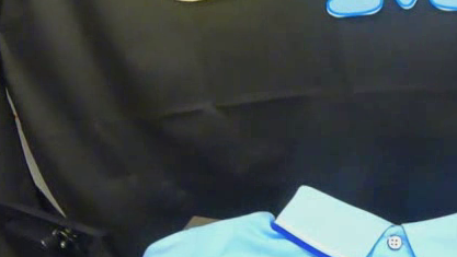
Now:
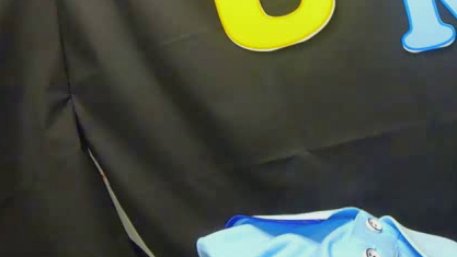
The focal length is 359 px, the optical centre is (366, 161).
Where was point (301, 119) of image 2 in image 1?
[210, 75]
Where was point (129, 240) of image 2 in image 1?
[34, 185]
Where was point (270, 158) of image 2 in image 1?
[174, 112]
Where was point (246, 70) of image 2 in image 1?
[167, 19]
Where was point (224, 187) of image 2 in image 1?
[129, 137]
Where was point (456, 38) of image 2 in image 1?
[383, 8]
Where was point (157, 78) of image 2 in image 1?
[81, 21]
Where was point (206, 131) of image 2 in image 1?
[117, 80]
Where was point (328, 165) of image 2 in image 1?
[230, 126]
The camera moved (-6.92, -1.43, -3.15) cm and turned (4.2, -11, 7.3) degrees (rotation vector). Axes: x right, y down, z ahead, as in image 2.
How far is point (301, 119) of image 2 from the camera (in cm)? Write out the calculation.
In image 1: (210, 75)
Lens distortion: too large to triangulate
Depth ≈ 81.0 cm
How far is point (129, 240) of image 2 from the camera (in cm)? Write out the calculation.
In image 1: (34, 185)
Lens distortion: too large to triangulate
Depth ≈ 82.6 cm
